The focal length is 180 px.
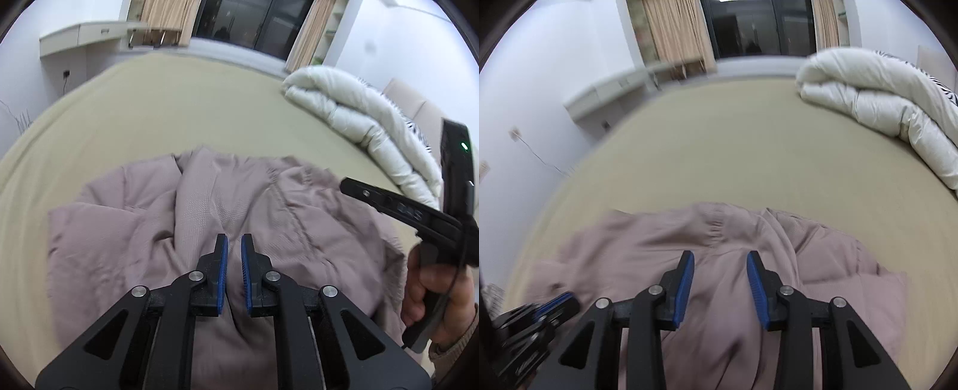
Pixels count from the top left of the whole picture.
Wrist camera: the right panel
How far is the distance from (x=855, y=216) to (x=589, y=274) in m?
0.33

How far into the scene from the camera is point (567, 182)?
1.399 ft

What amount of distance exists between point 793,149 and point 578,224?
0.42 m

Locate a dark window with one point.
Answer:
[757, 27]

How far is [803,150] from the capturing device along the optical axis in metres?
0.30

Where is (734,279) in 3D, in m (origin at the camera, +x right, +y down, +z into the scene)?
(0.012, 0.055, 0.134)

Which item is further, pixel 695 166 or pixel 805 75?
pixel 805 75

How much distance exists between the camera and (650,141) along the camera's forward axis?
0.45 meters

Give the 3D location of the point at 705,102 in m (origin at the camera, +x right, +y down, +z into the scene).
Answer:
(-0.052, -0.404, 0.625)

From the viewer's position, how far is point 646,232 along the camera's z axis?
0.18 meters

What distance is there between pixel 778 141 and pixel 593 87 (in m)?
1.39

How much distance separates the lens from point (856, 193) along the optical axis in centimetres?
21.1

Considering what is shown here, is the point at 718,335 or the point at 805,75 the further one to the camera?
the point at 805,75

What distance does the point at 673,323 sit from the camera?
61 millimetres

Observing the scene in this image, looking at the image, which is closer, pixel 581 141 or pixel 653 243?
pixel 653 243

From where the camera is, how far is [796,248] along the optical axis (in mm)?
140

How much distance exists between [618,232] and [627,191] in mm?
138

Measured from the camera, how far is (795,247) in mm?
140
